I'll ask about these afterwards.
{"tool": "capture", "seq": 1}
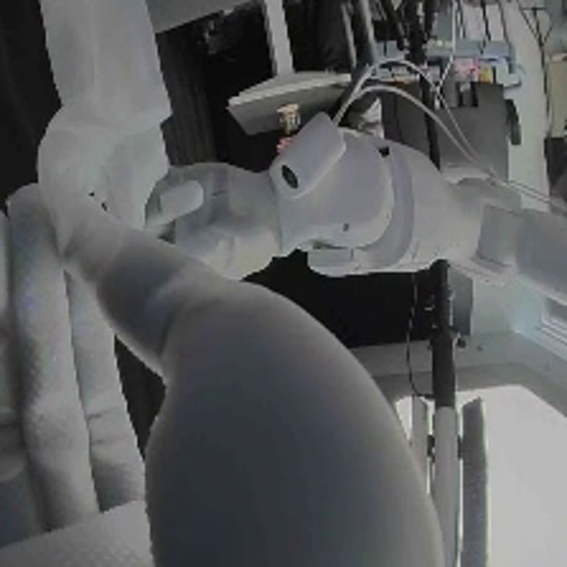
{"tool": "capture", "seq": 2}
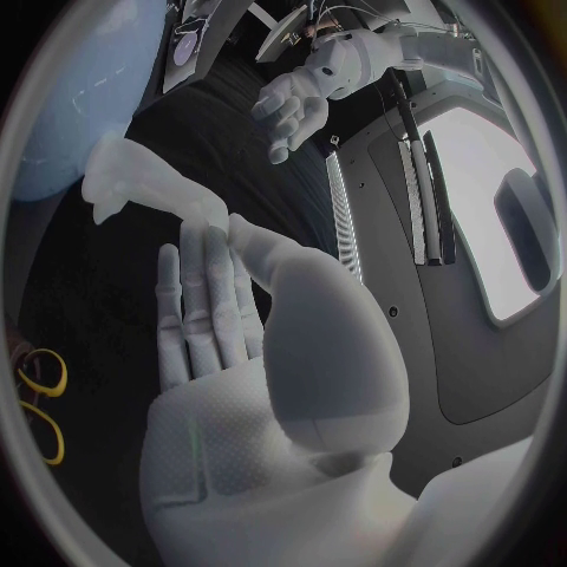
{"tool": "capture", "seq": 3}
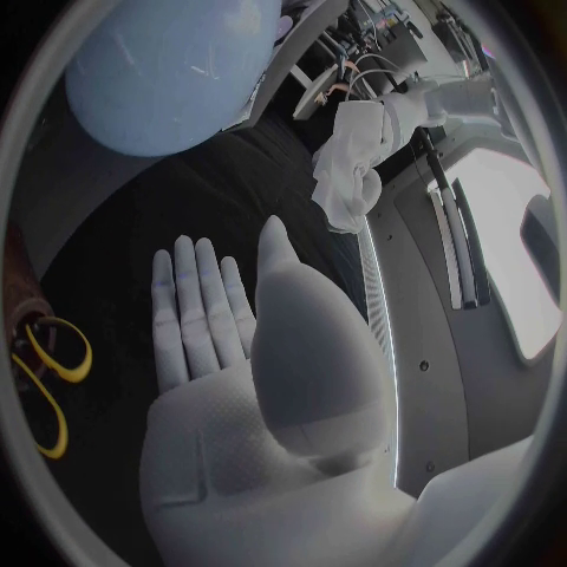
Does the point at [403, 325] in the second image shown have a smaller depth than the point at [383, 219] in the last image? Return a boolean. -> True
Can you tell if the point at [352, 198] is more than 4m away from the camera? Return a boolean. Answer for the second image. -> False
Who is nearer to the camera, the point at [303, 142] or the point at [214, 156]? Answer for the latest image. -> point at [214, 156]
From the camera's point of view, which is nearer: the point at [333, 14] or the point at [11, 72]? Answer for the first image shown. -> point at [11, 72]
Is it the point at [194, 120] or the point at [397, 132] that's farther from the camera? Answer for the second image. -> point at [397, 132]
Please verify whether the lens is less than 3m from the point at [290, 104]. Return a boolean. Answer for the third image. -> True
